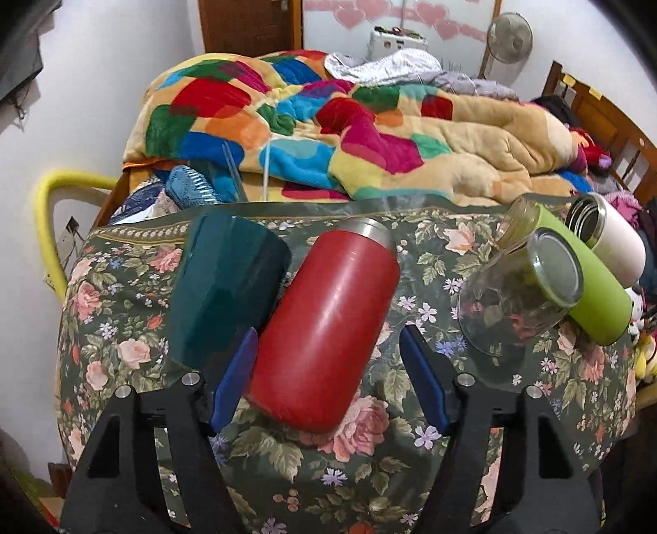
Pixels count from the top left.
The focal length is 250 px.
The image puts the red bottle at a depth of 11 cm.
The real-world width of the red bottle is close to 6 cm.
